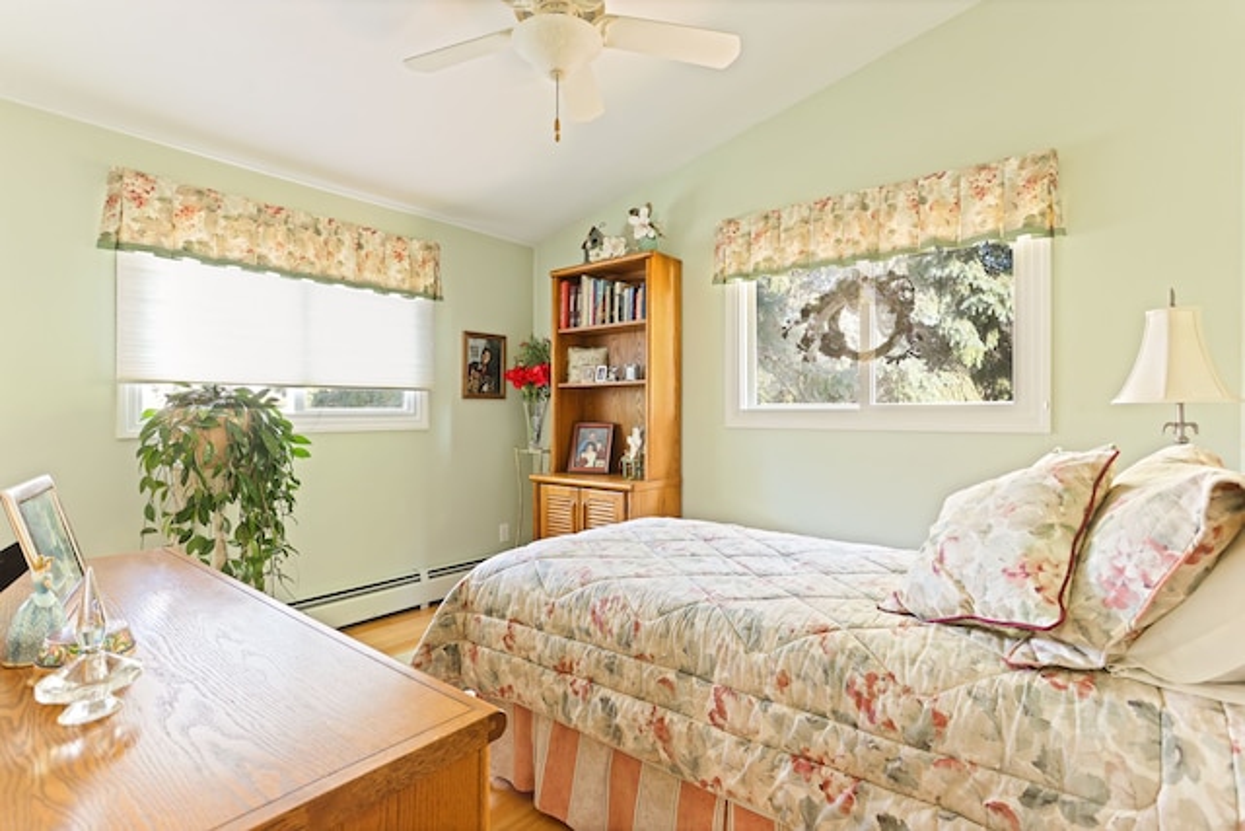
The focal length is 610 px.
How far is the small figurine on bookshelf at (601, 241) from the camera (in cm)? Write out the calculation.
Opposite edges: (580, 243), (627, 243)
Actual size ≈ 28.1 cm
Apparent size = 627 − 580 = 47 px
Depth = focal length × actual size ÷ apparent size = 610 × 28.1 ÷ 47 = 364.7 cm
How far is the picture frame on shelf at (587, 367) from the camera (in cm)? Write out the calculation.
Opposite edges: (567, 365), (607, 365)
Actual size ≈ 25.3 cm
Apparent size = 607 − 567 = 40 px
Depth = focal length × actual size ÷ apparent size = 610 × 25.3 ÷ 40 = 385.8 cm
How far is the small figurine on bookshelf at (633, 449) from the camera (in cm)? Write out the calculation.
Opposite edges: (633, 426), (631, 479)
Actual size ≈ 30.9 cm
Apparent size = √((633 − 631)² + (479 − 426)²) = 53 px
Depth = focal length × actual size ÷ apparent size = 610 × 30.9 ÷ 53 = 355.6 cm
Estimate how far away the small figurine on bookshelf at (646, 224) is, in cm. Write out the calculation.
Opposite edges: (636, 206), (650, 251)
Actual size ≈ 27.1 cm
Apparent size = √((650 − 636)² + (251 − 206)²) = 47 px
Depth = focal length × actual size ÷ apparent size = 610 × 27.1 ÷ 47 = 351.7 cm
